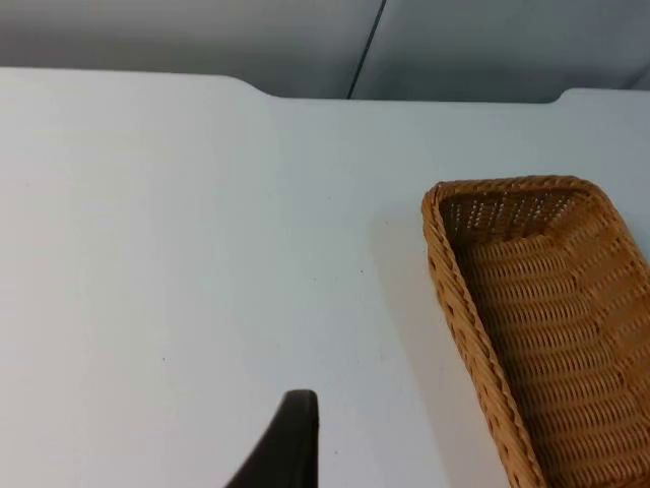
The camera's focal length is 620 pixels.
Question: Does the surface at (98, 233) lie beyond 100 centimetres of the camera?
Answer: No.

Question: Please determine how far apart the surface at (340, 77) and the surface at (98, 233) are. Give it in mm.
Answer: I get 335 millimetres.

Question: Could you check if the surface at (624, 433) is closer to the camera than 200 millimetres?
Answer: No.

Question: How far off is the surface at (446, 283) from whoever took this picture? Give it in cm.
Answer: Approximately 51 centimetres.

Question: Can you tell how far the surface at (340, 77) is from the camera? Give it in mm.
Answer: It's roughly 708 millimetres from the lens.

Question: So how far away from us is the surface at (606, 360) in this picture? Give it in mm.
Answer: Its depth is about 560 millimetres.

